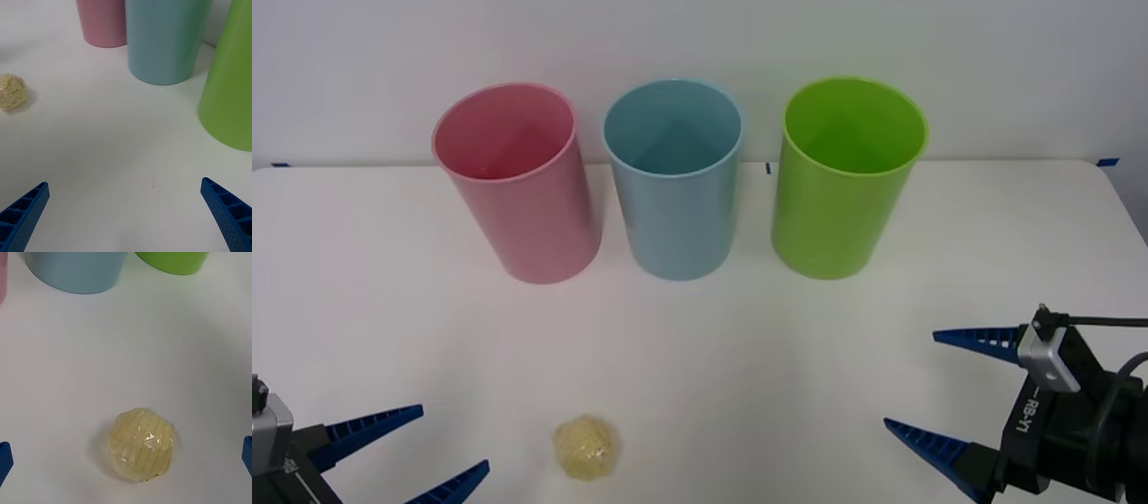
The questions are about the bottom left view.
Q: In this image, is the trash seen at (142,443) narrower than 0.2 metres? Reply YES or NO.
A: YES.
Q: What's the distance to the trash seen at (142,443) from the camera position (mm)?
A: Approximately 278 millimetres.
